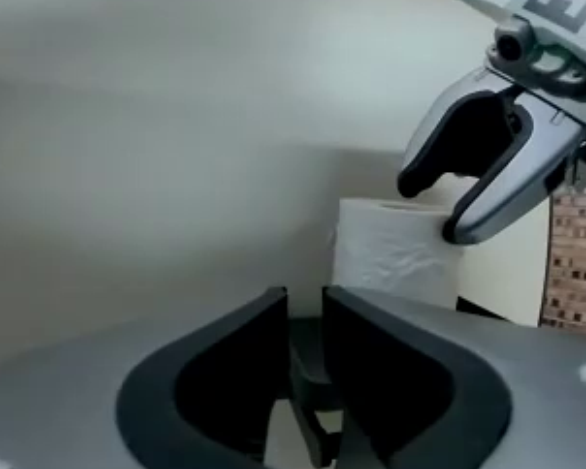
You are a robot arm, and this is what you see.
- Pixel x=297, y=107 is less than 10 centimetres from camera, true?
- No
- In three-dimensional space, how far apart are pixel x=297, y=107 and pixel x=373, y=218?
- Approx. 12 centimetres
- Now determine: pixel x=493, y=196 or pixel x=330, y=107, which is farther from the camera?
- Pixel x=330, y=107
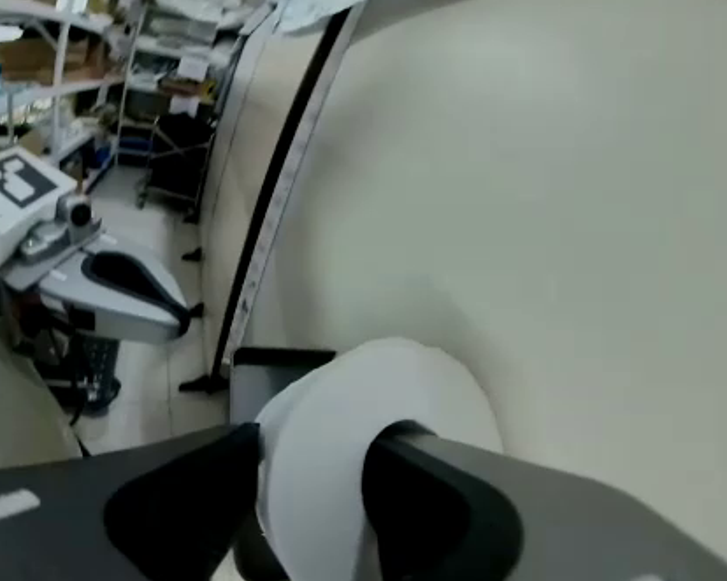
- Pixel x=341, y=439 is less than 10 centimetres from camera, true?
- Yes
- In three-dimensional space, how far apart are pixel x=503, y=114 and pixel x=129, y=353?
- Approx. 150 centimetres
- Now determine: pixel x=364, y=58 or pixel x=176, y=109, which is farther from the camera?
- Pixel x=176, y=109
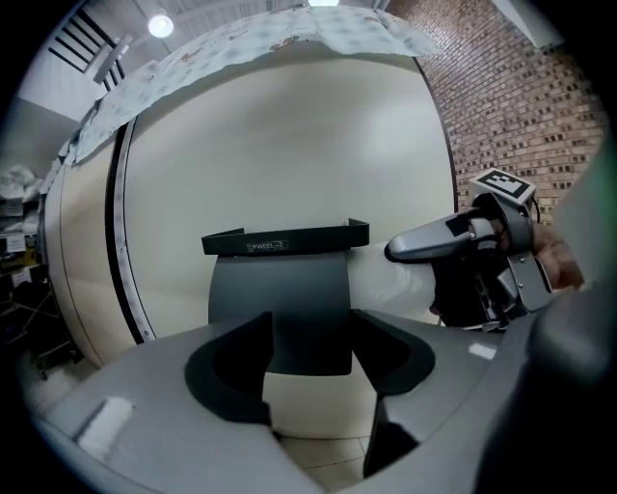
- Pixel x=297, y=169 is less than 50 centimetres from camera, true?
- Yes
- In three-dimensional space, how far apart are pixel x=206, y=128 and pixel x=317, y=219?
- Approx. 30 centimetres
